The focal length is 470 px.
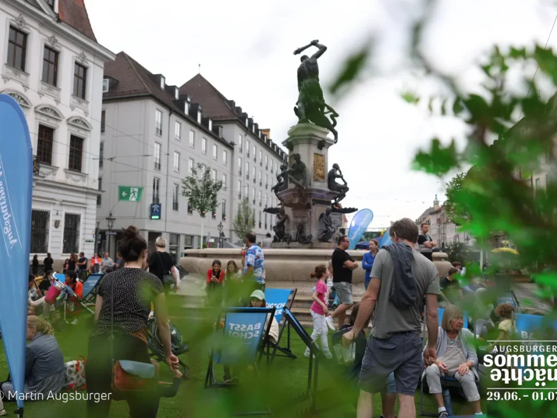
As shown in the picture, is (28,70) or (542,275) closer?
(542,275)

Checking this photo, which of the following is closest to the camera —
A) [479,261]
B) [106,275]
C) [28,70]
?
[479,261]

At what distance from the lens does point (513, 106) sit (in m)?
0.73

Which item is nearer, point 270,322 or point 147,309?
point 147,309

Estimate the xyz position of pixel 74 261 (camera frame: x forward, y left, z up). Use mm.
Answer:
(17461, 7508, -1939)

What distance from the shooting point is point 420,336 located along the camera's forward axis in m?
3.94

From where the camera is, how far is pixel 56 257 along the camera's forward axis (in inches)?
951

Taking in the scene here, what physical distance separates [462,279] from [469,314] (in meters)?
0.12

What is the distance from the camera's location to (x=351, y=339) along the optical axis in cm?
386

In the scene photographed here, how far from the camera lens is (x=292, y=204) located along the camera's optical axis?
1533cm

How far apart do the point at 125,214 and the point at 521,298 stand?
37964 millimetres

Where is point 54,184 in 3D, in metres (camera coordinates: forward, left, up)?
(24.51, 11.58, 1.27)

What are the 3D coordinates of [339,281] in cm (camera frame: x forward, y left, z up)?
(823, -105, -127)

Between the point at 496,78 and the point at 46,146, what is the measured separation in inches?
1056

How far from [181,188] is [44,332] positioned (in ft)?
123

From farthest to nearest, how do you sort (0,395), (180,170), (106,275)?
(180,170), (0,395), (106,275)

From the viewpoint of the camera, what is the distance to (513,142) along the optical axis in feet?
2.46

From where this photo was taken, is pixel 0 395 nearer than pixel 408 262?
No

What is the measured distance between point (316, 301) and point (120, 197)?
24.1 meters

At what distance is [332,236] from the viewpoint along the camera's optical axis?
15.6 metres

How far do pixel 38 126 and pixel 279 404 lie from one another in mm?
26195

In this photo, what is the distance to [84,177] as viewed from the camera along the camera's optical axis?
88.2 ft

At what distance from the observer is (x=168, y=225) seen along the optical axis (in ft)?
130
